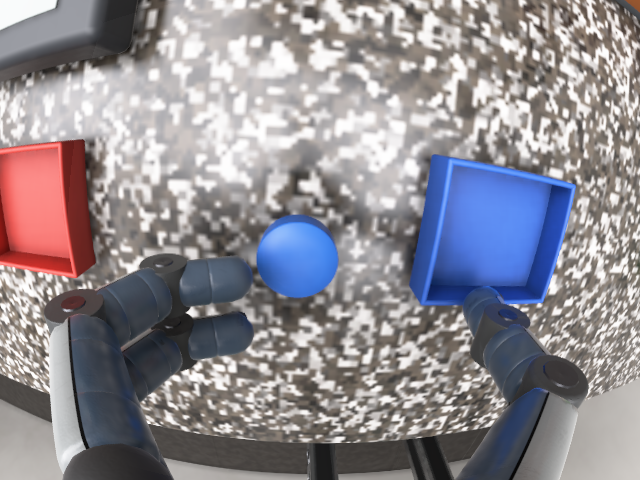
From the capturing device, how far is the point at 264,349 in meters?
0.150

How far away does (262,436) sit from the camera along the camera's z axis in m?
0.174

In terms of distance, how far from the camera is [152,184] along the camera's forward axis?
4.76 inches

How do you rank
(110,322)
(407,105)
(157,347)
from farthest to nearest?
(407,105), (157,347), (110,322)

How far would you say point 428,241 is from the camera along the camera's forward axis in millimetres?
123

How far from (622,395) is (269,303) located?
4.799 feet

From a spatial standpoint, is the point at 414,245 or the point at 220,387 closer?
the point at 414,245

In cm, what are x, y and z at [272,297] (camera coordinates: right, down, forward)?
(-2.1, 2.6, 14.1)

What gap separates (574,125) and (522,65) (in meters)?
0.044

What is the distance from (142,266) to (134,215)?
4.8 cm

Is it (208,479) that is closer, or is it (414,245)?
(414,245)

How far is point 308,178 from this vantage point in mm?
124

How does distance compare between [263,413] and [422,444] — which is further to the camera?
[422,444]

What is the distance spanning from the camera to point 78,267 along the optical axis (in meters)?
0.115

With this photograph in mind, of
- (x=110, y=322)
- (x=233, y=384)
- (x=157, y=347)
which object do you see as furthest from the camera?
(x=233, y=384)

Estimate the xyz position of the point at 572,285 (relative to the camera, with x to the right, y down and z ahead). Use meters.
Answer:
(0.152, 0.027, 0.150)

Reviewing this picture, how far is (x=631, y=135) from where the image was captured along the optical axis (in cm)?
12.1

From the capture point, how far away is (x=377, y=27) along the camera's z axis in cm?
10.5

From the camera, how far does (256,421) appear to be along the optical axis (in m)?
0.169

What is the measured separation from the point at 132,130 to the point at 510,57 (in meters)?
0.166

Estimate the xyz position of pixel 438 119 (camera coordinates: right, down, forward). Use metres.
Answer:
(0.048, -0.049, 0.118)

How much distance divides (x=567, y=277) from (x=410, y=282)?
0.342ft
